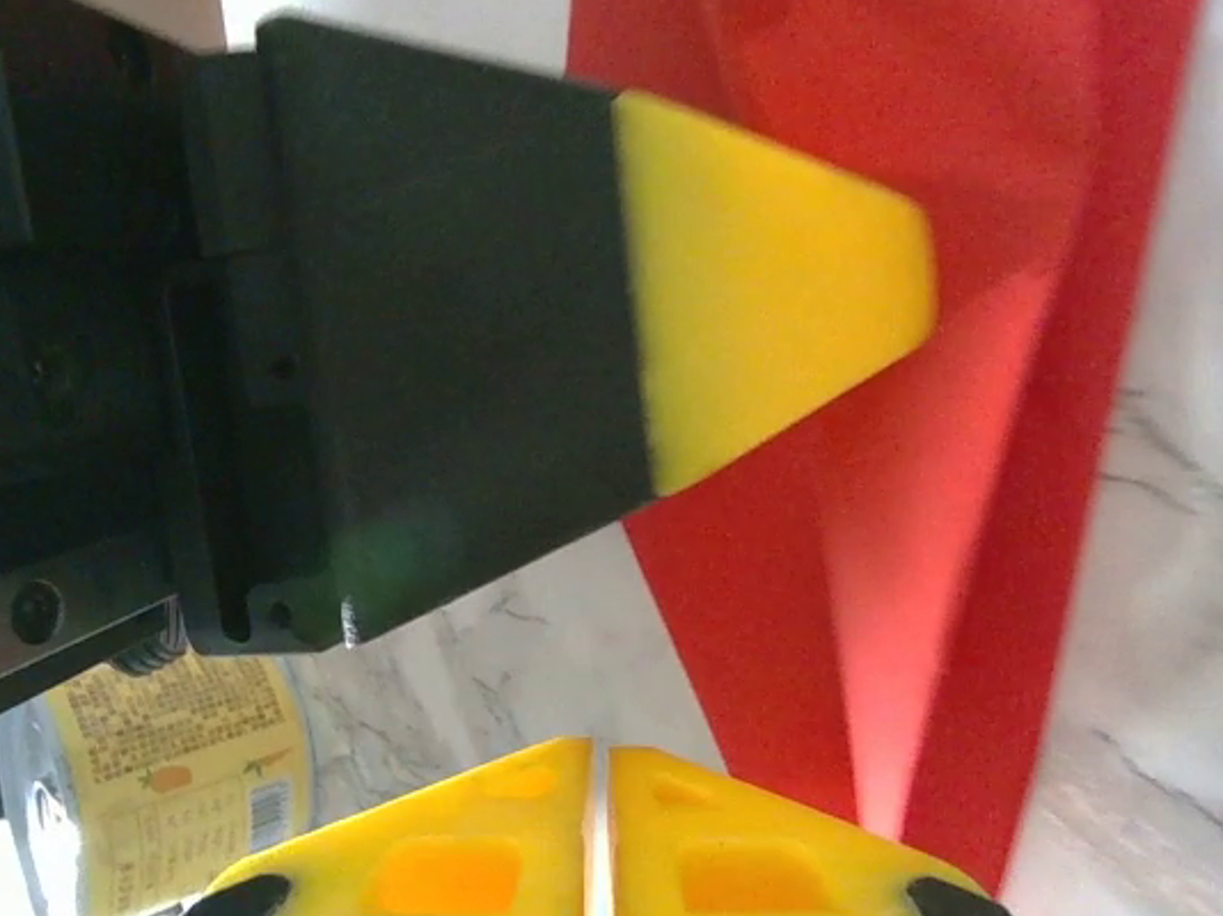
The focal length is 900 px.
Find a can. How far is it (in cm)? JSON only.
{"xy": [143, 782], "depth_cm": 22.5}
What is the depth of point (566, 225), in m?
0.078
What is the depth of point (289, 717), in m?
0.252
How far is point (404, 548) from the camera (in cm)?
8.5
